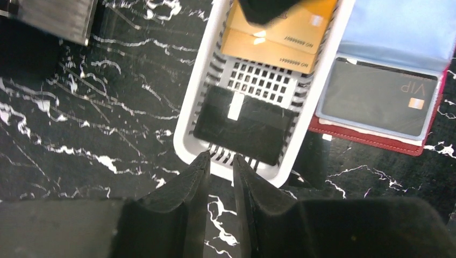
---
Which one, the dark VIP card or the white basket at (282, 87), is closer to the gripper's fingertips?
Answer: The white basket
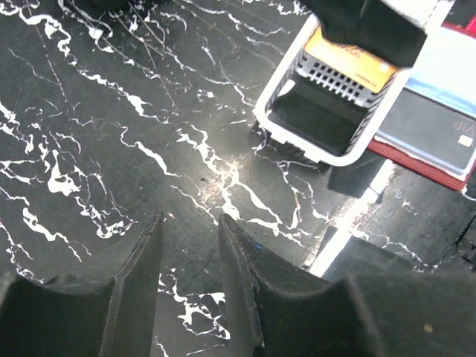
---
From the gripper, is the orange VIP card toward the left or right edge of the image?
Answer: Right
